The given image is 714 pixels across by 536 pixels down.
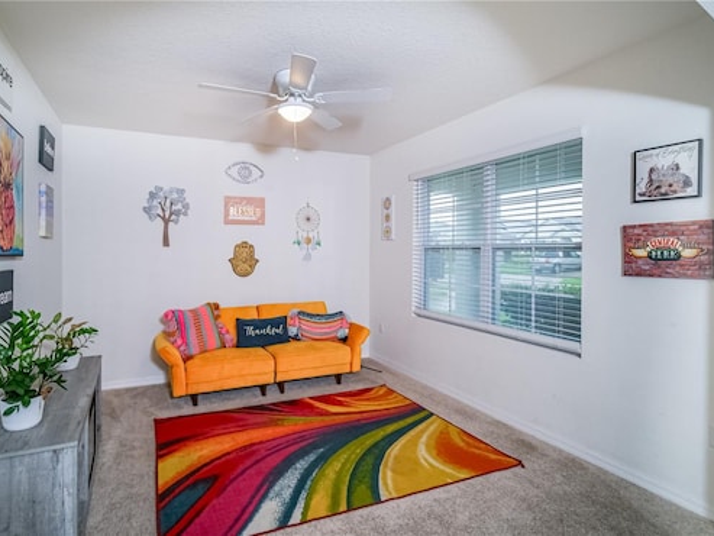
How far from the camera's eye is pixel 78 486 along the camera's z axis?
5.54ft

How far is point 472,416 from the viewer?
335 centimetres

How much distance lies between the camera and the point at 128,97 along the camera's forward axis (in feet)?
9.80

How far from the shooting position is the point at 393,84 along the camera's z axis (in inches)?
114

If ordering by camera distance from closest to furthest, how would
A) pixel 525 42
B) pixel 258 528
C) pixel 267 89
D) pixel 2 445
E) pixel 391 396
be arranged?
pixel 2 445
pixel 258 528
pixel 525 42
pixel 267 89
pixel 391 396

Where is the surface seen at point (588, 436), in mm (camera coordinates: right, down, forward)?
(1496, 1102, 2747)

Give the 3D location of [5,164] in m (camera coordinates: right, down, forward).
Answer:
(-1.82, -0.54, 1.90)

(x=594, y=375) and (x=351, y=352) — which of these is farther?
(x=351, y=352)

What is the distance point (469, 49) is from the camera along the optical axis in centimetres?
245

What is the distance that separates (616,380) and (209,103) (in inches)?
137

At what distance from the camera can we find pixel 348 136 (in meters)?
4.19

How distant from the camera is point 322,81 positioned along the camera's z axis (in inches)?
110

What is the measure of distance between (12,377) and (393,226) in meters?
3.73

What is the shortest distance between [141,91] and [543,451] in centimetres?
388

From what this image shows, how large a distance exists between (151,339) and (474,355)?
3.15m

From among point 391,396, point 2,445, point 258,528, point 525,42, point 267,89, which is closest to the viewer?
point 2,445

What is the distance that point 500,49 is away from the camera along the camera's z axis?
2.48 metres

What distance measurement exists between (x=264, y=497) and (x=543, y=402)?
2.07 meters

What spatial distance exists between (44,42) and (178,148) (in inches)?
71.8

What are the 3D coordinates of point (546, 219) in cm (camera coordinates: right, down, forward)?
(136, -35, 303)

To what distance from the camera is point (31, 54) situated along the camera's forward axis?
2.28 m

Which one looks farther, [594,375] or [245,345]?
[245,345]
